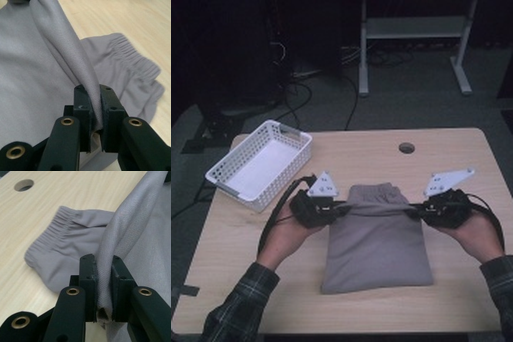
- camera range to the waistband @ x=135, y=59: 10.1 inches
- larger camera distance the spot at pixel x=23, y=125 or the spot at pixel x=127, y=95: The spot at pixel x=127, y=95
- the spot at pixel x=127, y=95 → the waistband @ x=135, y=59 length: 2.6 inches
